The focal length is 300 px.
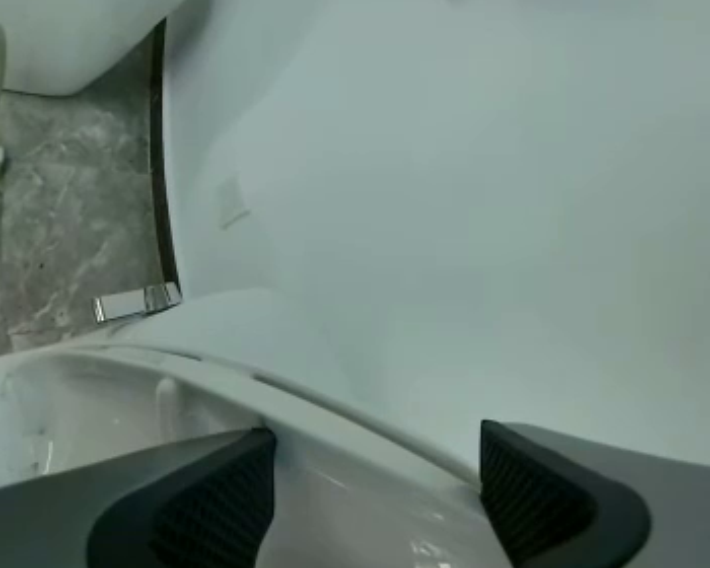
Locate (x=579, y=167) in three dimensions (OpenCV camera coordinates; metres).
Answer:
(0.248, -0.130, 0.280)

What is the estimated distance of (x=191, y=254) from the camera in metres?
0.68

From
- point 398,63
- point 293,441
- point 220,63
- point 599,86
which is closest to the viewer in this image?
point 293,441

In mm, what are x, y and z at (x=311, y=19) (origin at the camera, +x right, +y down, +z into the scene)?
(-87, -487, 458)

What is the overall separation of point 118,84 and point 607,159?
120.4cm

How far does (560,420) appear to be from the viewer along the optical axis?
310 mm

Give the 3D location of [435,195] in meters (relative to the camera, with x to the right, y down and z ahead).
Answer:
(0.101, -0.113, 0.373)

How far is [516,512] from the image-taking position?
0.213ft

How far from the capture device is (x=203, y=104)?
2.086 ft

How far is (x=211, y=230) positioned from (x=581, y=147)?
663 millimetres

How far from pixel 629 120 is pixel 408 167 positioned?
276 millimetres

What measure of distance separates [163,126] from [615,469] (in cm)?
103.9

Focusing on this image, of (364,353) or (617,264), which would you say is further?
(364,353)

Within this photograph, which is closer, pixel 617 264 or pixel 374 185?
pixel 617 264

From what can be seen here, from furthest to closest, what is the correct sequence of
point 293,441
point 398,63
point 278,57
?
point 278,57
point 398,63
point 293,441

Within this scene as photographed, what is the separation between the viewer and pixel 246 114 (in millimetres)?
555

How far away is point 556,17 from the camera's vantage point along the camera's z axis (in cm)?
26.1

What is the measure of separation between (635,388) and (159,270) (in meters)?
0.99

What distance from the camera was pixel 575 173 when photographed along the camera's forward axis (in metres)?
0.28

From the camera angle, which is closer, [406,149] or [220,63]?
[406,149]

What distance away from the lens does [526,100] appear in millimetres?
300

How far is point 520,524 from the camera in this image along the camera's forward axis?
0.06 m

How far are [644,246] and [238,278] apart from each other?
2.088 ft
